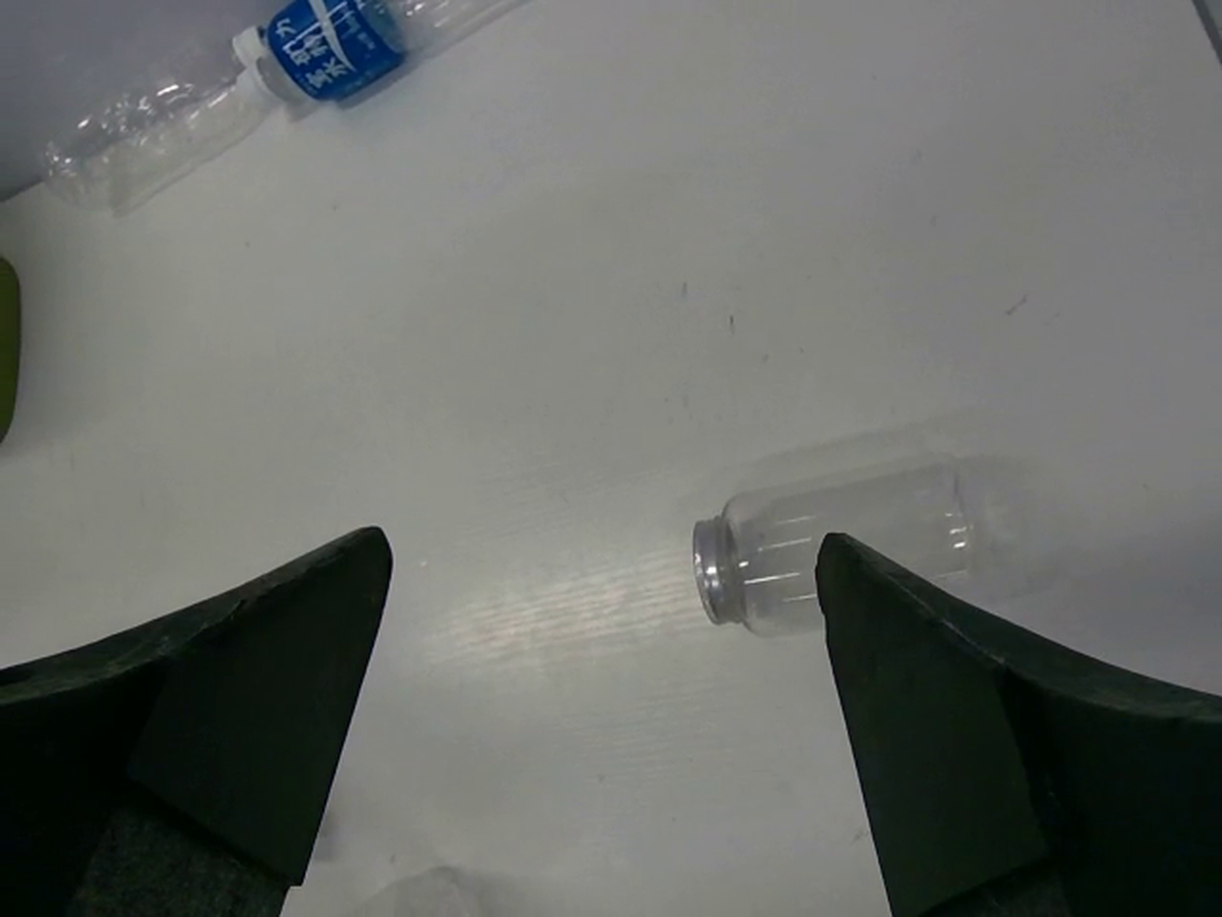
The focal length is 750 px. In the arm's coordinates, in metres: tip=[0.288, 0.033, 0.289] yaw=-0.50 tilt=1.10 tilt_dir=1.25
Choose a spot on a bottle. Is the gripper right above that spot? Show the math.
Bottle: pixel (753, 553)
Where the gripper would land: (795, 584)
Offset right in the picture: about -0.021 m
Offset up in the picture: about 0.017 m
Picture right, in the arm's axes = (cos(yaw), sin(yaw)) = (cos(-0.50), sin(-0.50)) = (0.878, -0.479)
Picture up, in the arm's axes = (-sin(yaw), cos(yaw)) = (0.479, 0.878)
Move = offset right * picture right + offset up * picture up = -0.021 * (0.878, -0.479) + 0.017 * (0.479, 0.878) = (-0.010, 0.025) m
Target = tip + move = (0.288, 0.033) + (-0.010, 0.025) = (0.278, 0.058) m
Length of the move = sqrt((-0.010)^2 + 0.025^2) = 0.027 m
Lined up (within 0.02 m)? 0.027 >= 0.02, so no
